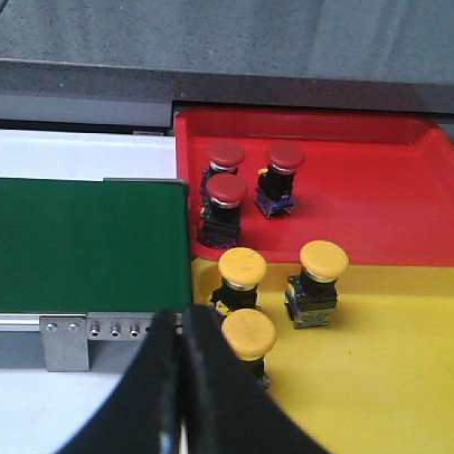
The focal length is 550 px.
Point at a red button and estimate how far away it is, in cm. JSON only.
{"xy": [225, 188], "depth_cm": 49.4}
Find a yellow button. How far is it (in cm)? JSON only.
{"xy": [247, 330], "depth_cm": 38.2}
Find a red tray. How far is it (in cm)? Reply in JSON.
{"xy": [385, 188], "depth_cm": 62.4}
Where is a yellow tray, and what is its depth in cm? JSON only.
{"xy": [417, 387], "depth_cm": 43.9}
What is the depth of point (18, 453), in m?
0.385
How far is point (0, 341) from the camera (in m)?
0.450
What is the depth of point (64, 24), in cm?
68.2
